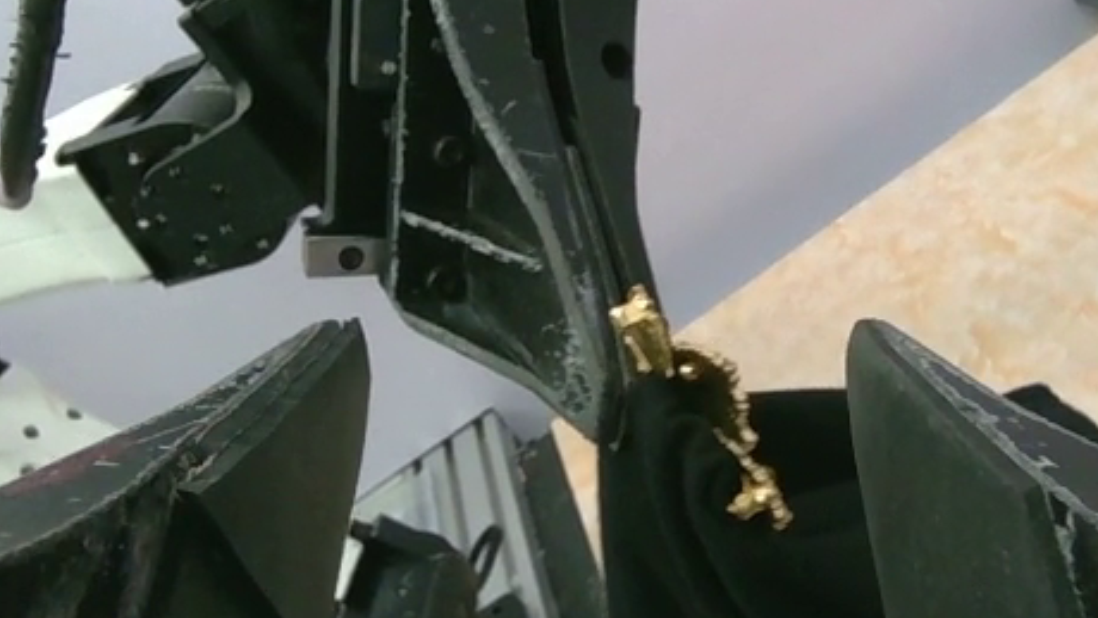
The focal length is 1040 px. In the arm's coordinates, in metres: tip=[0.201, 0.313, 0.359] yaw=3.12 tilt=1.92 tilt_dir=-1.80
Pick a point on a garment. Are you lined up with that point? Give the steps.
Garment: pixel (743, 602)
Going straight down, the gripper lands at: (729, 524)
Error right in the image ≈ -0.003 m
Error up in the image ≈ -0.005 m
Image right, in the arm's axes = (cos(yaw), sin(yaw)) = (cos(3.12), sin(3.12)) = (-1.000, 0.022)
Image up, in the arm's axes = (-sin(yaw), cos(yaw)) = (-0.022, -1.000)
Move = error right × image right + error up × image up = -0.003 × (-1.000, 0.022) + (-0.005) × (-0.022, -1.000) = (0.003, 0.005) m
Target = tip + move = (0.201, 0.313) + (0.003, 0.005) = (0.204, 0.318) m
Length of the move = √(0.003² + 0.005²) = 0.006 m
Lined up (within 0.02 m)? 0.006 < 0.02, so yes
